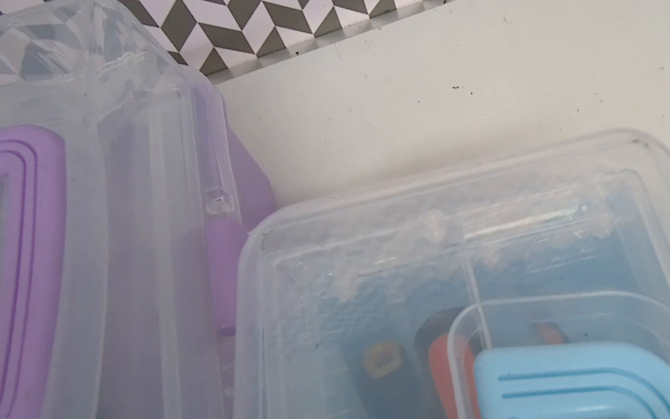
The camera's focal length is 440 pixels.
From the camera, how far is the spot at (299, 65) in millimetres?
Around 395 mm.

Roughly how far is the spot at (299, 65) from the spot at (44, 324) in the actual scene in millimetres?
Around 289 mm.

How far from the camera would you say the spot at (519, 21) is in millimetres?
Around 350 mm.

Compare the depth of the spot at (305, 137) and the spot at (186, 47); which is closer to the camera?
The spot at (305, 137).

